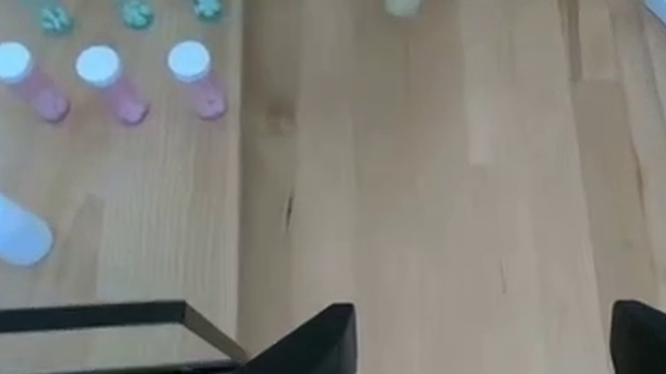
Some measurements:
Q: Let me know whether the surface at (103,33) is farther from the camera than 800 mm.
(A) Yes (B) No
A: B
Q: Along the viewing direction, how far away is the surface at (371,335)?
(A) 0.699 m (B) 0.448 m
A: B
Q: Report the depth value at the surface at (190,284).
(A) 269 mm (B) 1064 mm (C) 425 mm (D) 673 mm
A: C
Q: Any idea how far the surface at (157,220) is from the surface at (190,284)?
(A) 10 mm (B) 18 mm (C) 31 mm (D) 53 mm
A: D
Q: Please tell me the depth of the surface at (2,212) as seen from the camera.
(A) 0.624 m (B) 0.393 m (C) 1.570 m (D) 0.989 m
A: B
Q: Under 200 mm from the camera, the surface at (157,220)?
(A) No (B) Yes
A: A
